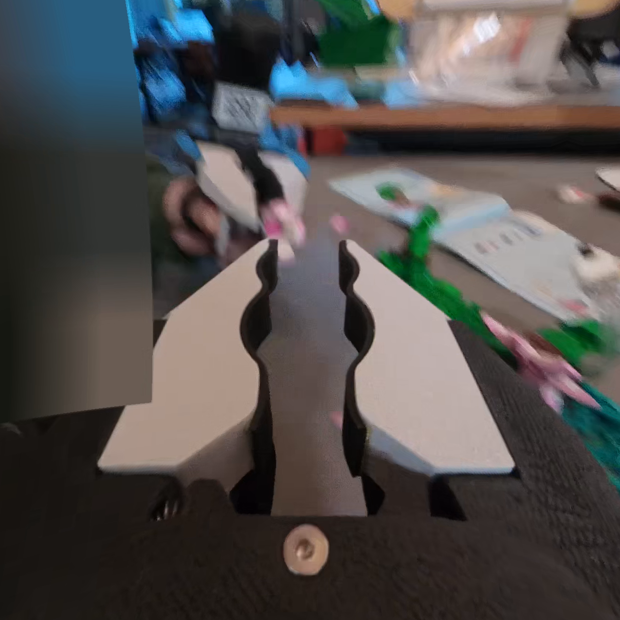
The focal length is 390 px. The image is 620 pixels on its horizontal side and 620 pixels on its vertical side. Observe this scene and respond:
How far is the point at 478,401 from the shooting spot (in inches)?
3.00

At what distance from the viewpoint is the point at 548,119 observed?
57.0 cm

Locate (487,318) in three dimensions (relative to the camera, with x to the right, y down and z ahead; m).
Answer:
(0.096, 0.003, 0.213)

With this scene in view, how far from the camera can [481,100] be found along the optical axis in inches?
22.46

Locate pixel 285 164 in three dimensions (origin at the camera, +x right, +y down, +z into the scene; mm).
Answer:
(-16, -96, 248)

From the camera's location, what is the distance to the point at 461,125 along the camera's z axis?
0.596 meters

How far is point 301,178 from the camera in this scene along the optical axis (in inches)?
9.27

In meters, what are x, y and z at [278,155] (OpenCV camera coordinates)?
(-0.023, -0.110, 0.265)

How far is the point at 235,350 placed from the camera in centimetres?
8.7

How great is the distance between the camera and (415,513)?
60 millimetres

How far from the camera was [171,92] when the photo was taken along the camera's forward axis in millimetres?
3615

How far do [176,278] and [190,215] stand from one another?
0.096m

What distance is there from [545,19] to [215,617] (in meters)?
0.855

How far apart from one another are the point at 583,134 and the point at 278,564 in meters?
0.756

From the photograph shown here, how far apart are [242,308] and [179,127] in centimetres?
381.3

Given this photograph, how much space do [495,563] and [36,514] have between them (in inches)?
2.51

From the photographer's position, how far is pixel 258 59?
0.854 feet

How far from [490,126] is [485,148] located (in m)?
0.051
